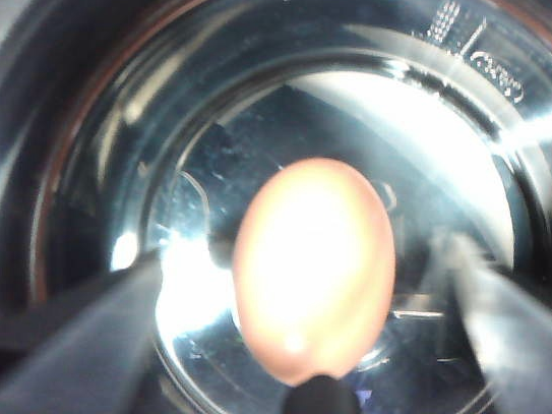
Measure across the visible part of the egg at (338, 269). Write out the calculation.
Physical size ≈ 3.9 cm
Opposite edges: (233, 275), (395, 267)
Size in the image = √((395 − 233)² + (275 − 267)²) = 162 px
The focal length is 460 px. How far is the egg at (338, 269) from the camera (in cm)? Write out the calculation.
Distance = focal length × physical size / size in the image = 460 × 3.9 / 162 = 11.1 cm
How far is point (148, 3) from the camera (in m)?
0.12
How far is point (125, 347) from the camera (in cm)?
10.7
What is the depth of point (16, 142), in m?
0.11
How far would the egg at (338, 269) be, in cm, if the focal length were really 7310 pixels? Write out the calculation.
Distance = focal length × physical size / size in the image = 7310 × 3.9 / 162 = 176.0 cm
